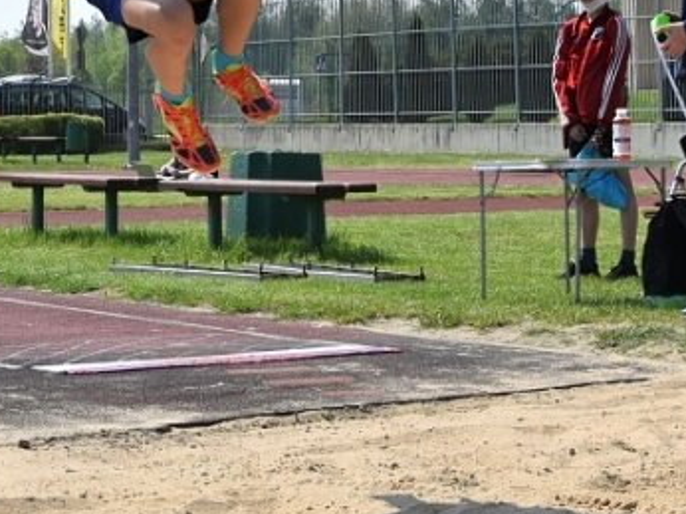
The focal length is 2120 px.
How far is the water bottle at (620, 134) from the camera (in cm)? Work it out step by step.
Edge pixels: (622, 107), (622, 159)
Real size ~ 29.5 cm
Apparent size = 159 - 107 = 52 px
Depth = focal length * real size / apparent size = 2120 * 29.5 / 52 = 1202.7 cm
